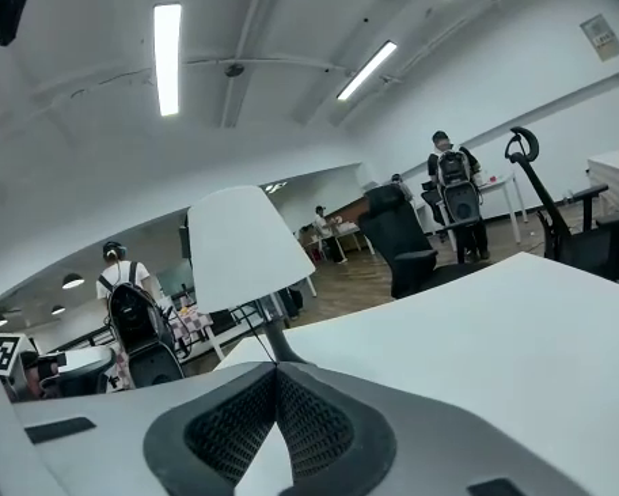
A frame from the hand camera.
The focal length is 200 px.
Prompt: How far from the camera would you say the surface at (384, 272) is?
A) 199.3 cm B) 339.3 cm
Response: B

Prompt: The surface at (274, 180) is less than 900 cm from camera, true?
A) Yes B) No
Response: A

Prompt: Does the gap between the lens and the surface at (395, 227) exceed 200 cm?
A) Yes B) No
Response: B

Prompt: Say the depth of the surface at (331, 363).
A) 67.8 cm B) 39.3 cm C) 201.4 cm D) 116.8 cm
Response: B

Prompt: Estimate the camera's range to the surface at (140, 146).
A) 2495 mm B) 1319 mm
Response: A

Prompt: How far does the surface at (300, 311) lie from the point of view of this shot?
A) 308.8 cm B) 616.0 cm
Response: A

